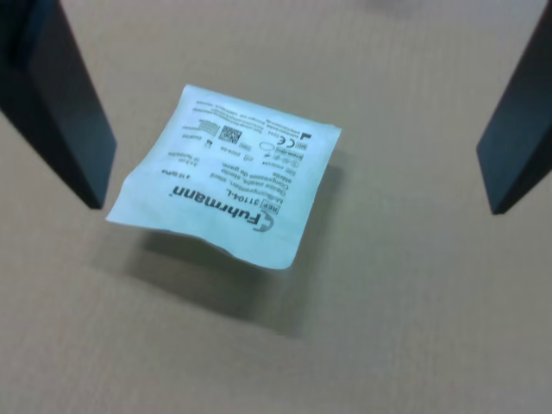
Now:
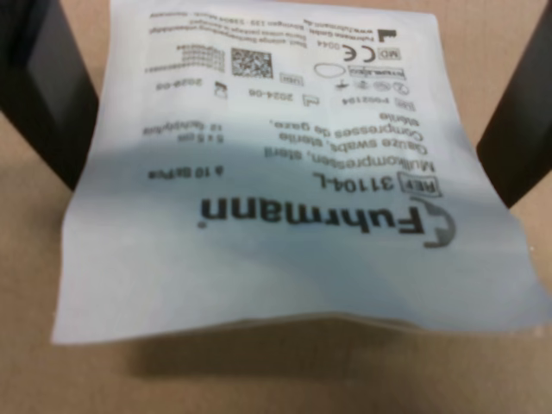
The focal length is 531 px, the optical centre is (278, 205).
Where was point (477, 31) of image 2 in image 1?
[367, 93]
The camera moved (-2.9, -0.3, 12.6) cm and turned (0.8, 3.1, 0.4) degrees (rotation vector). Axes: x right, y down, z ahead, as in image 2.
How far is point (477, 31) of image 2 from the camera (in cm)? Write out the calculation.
Match in image 1: (367, 93)
Lens distortion: small
Without the rotation = (367, 93) rotated by (-0.8, -3.1, -0.4) degrees = (337, 101)
Parallax in x = 337 - 477 = -140 px
Pixels from centre = 337 - 278 = 59 px
Depth = (focal length · move right - pixels from centre · move ahead) / parallax = (531 · (-2.9) - 59 · 12.6) / (-140) = (-1539.9 - 743.4) / (-140) = -2283.3 / (-140) = 16.3 cm
